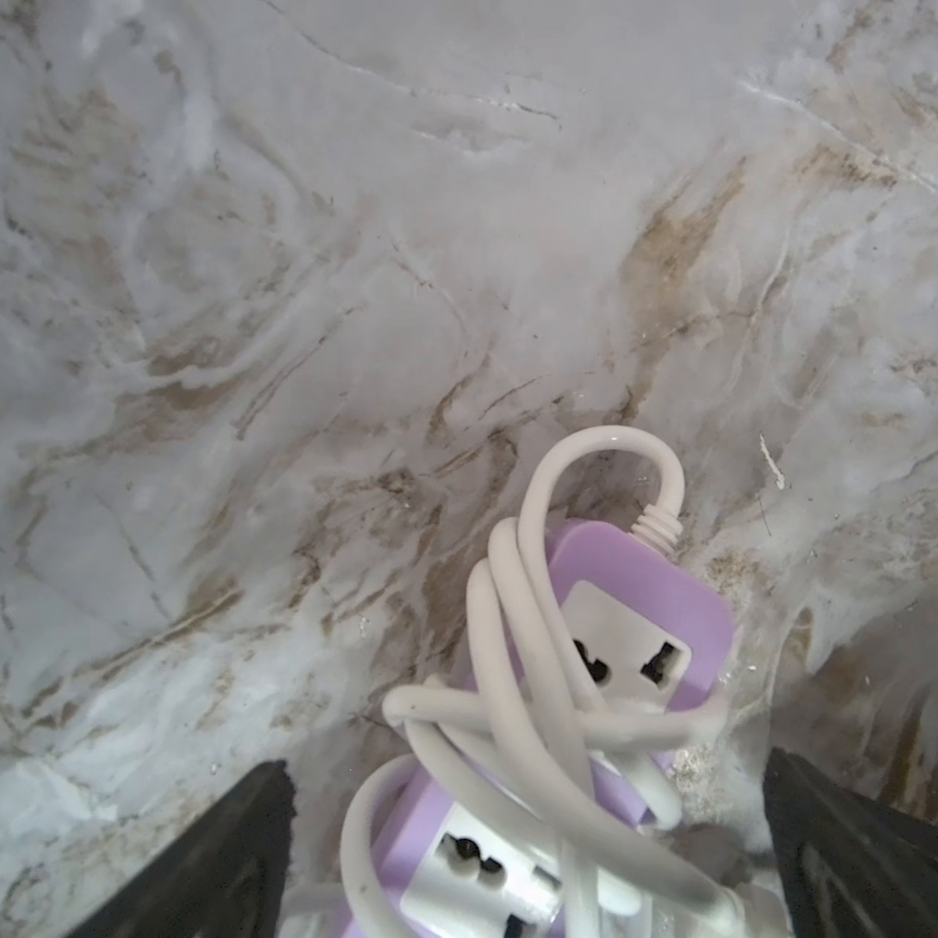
Operator: Would the jaws have to travel up or down in the wrist-cam image to be aimed directly at the power strip at 464,884?
Robot: down
Operator: Estimate depth: the power strip at 464,884. Round it.
Robot: 13 cm
Operator: Is the power strip at 464,884 found on the right side of the jaws from the camera's view?
Robot: no
